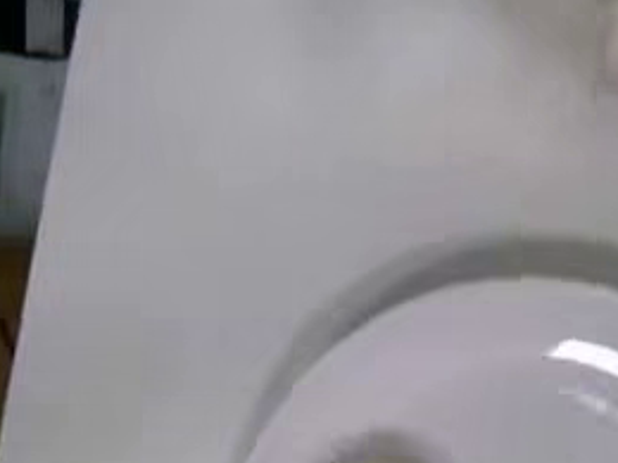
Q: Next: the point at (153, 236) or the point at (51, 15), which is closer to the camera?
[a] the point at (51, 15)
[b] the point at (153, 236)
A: b
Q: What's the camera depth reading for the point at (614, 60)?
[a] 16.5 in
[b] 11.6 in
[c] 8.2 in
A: b
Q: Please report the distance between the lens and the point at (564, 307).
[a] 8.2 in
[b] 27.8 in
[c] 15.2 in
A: c
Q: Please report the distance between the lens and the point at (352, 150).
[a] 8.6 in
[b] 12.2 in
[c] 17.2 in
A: c
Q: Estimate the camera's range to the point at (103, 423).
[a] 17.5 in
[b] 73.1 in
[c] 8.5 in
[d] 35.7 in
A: a
